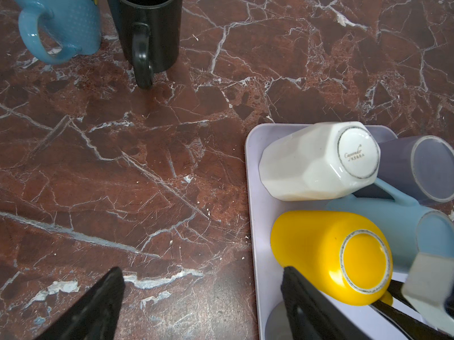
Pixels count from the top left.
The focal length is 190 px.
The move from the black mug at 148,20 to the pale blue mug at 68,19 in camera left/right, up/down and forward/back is 83 millimetres to the left, 5 millimetres up and 6 millimetres forward.
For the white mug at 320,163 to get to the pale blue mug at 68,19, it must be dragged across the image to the left.
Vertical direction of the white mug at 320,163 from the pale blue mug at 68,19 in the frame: down
